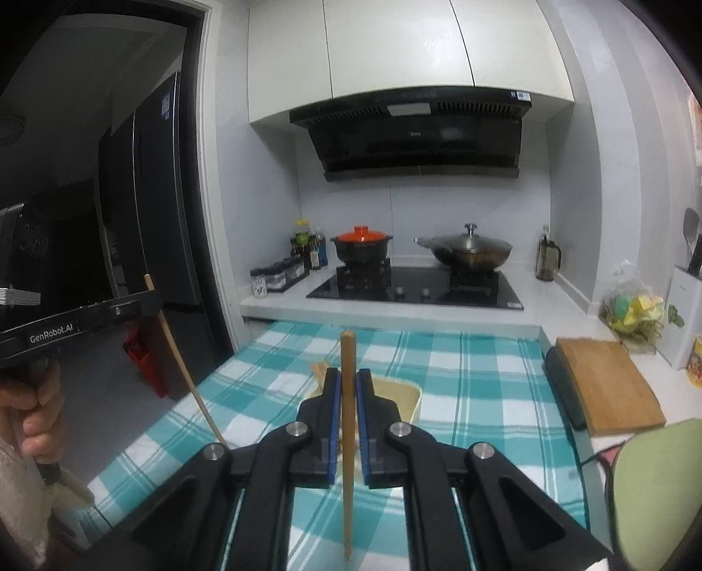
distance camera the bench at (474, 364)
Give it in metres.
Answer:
0.594 metres
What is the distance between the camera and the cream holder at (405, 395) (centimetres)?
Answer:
39.8 centimetres
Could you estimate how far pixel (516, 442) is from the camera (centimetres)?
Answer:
36.0 centimetres
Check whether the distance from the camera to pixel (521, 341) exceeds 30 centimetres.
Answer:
yes
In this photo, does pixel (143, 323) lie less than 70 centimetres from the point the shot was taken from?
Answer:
no
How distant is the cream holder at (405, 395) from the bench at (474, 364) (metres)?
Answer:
0.294 metres
